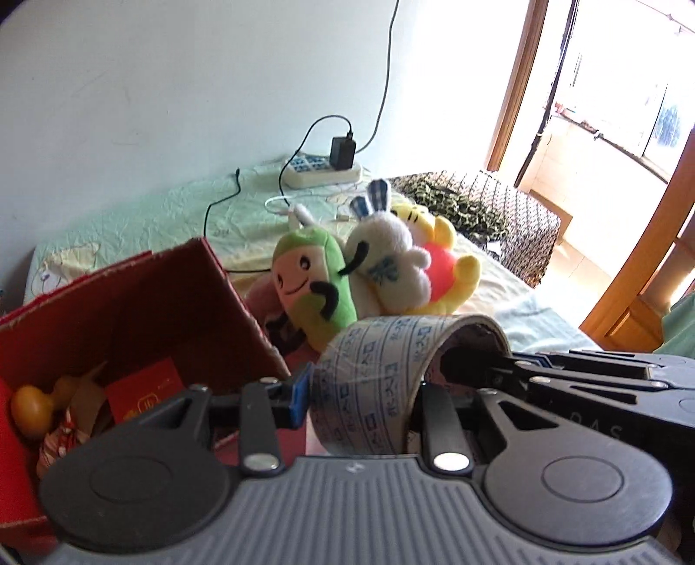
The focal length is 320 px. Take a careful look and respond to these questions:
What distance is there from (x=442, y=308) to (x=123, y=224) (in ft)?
1.881

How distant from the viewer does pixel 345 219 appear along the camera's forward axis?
0.573 metres

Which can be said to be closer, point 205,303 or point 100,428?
point 100,428

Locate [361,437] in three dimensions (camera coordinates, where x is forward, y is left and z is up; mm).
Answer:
(102, -1, -50)

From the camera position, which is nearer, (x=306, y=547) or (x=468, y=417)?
(x=306, y=547)

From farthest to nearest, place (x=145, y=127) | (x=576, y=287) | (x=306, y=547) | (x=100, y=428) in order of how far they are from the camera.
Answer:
(x=576, y=287), (x=145, y=127), (x=100, y=428), (x=306, y=547)

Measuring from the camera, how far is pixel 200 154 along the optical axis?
58.8 centimetres

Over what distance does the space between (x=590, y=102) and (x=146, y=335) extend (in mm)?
2747

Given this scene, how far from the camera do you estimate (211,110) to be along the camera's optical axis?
1.769 ft

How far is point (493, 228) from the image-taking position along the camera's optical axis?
0.885m

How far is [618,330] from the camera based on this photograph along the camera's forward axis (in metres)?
1.418

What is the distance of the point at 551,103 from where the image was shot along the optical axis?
1.254 meters

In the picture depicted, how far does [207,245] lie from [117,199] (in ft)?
1.478

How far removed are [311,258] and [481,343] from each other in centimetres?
19.7

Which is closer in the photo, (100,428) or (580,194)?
(100,428)

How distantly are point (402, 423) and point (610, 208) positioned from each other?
2.656 meters

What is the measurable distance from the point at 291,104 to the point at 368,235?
0.499 m

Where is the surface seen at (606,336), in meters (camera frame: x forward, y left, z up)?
(1.474, -1.453, -0.276)

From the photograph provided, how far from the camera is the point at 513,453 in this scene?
0.190 feet

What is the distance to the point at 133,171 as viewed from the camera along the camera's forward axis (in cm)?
49.9

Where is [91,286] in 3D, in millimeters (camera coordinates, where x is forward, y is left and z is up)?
(218, 242, 2)

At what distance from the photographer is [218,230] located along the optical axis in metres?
0.506

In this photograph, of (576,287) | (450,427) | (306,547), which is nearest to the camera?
(306,547)
